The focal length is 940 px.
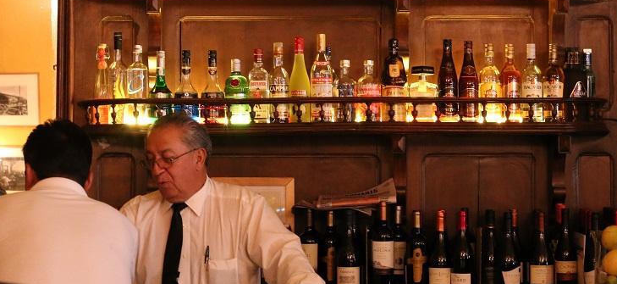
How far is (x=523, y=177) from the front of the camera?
3771mm

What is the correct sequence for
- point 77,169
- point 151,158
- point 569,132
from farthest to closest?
1. point 569,132
2. point 151,158
3. point 77,169

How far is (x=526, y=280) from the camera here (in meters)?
3.64

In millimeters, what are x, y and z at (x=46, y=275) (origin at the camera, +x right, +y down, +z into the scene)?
(-521, 266, 1879)

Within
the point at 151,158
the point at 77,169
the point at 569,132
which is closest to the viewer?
the point at 77,169

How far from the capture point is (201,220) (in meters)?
3.00

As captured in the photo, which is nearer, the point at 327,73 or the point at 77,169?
the point at 77,169

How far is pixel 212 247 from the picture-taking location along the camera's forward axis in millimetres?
2989

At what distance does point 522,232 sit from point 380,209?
1.99 ft

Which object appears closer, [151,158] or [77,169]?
[77,169]

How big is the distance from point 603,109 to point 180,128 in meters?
1.74

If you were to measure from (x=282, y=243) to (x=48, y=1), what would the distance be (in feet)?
5.97

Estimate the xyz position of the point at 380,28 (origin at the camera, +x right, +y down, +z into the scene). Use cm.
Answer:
(29, -45, 377)

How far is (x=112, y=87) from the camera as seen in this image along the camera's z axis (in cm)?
371

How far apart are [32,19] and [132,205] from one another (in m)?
1.41

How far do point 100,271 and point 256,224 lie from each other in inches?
41.5

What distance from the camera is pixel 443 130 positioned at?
11.5 feet

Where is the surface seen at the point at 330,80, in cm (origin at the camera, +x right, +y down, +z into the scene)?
(8, -23, 358)

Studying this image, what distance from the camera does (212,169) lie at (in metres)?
3.80

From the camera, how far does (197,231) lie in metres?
2.99

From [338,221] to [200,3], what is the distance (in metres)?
1.04

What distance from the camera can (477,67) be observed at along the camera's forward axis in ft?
12.4

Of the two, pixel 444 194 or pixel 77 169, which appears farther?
pixel 444 194
